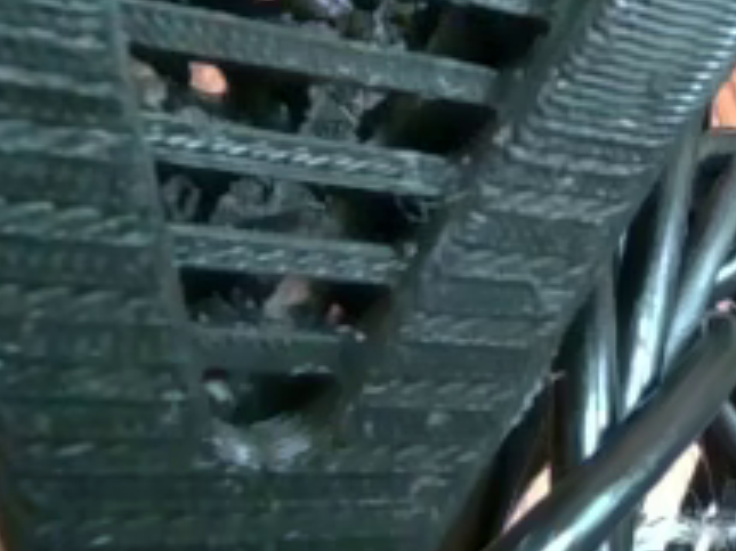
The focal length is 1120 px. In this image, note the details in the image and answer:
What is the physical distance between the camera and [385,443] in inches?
2.43

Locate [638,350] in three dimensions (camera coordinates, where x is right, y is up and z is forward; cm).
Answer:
(2.2, -0.6, 8.7)

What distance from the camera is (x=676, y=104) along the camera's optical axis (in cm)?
5.7

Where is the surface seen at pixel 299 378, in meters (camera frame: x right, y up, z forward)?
(-0.003, -0.005, 0.060)

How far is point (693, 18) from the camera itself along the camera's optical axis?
5.4cm

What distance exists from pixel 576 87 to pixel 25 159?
0.082 feet

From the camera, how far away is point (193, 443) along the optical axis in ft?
0.188

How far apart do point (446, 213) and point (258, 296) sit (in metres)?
0.010

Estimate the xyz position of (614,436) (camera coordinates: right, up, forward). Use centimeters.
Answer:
(1.9, -1.2, 8.4)

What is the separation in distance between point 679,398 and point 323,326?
0.038m

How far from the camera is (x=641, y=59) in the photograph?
0.180 feet

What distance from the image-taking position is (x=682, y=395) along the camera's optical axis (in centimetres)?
8.6

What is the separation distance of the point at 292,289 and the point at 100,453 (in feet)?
0.038

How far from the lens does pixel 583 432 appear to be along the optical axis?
0.277 ft

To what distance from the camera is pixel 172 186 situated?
0.054 metres

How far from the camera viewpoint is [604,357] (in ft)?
0.285
